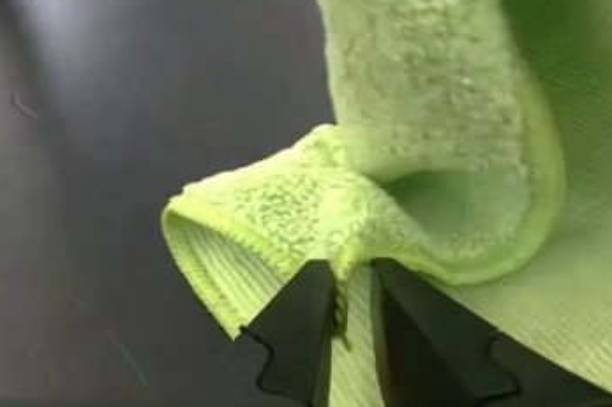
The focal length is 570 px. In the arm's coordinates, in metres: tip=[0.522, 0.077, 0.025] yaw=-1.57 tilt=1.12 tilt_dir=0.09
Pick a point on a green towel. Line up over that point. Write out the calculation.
Green towel: pixel (309, 217)
Spot straight below the gripper: (348, 282)
Offset right in the image ≈ -0.006 m
Offset up in the image ≈ 0.012 m
Image right, in the arm's axes = (cos(yaw), sin(yaw)) = (cos(-1.57), sin(-1.57)) = (0.001, -1.000)
Image up, in the arm's axes = (-sin(yaw), cos(yaw)) = (1.000, 0.001)
Move = offset right · image right + offset up · image up = -0.006 · (0.001, -1.000) + 0.012 · (1.000, 0.001) = (0.012, 0.006) m
Goal = tip + move = (0.522, 0.077) + (0.012, 0.006) = (0.534, 0.083) m
Length of the move = √(0.012² + 0.006²) = 0.013 m
Lined up before moving (within 0.02 m)? 0.013 < 0.02, so yes
